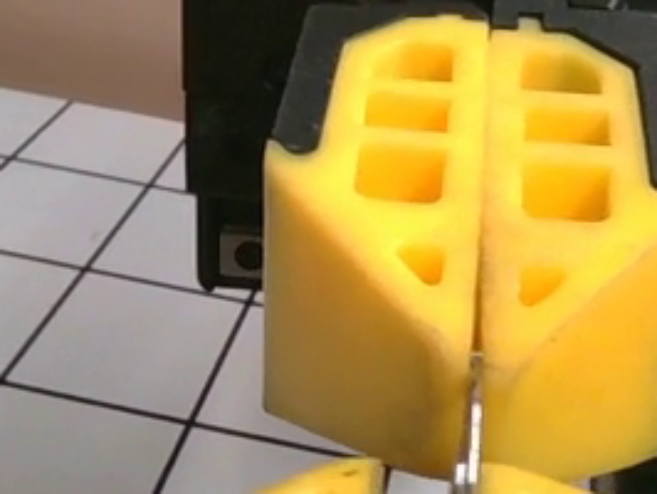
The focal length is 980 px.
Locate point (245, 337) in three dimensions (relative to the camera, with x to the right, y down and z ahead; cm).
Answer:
(-4.5, 4.9, 55.4)

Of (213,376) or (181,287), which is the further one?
(181,287)

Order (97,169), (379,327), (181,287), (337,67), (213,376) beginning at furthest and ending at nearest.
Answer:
(97,169) → (181,287) → (213,376) → (337,67) → (379,327)

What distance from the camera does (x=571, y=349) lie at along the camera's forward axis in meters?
0.096

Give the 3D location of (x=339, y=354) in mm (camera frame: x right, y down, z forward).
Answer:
(1, 11, 106)

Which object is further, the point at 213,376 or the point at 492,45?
the point at 213,376

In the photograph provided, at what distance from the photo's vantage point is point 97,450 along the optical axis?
1.570 feet

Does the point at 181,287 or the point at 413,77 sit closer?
the point at 413,77

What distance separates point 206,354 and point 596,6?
421 millimetres

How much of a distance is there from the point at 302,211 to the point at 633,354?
3.9 cm

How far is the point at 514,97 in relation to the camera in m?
0.121

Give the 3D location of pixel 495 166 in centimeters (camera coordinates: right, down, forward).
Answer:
(1.9, -0.9, 11.1)

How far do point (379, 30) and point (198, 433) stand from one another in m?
0.385

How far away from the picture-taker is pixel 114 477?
46.7 centimetres

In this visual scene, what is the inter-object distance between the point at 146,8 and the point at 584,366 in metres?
0.729

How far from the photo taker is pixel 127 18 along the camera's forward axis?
0.785 meters

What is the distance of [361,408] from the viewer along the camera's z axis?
10.5cm

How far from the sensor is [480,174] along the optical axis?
10.9cm

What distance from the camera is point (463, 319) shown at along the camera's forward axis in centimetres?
9.4

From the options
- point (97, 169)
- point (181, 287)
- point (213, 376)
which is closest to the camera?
point (213, 376)

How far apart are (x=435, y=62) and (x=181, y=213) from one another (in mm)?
530

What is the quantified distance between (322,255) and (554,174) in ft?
0.095

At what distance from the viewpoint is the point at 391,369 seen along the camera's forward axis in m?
0.100
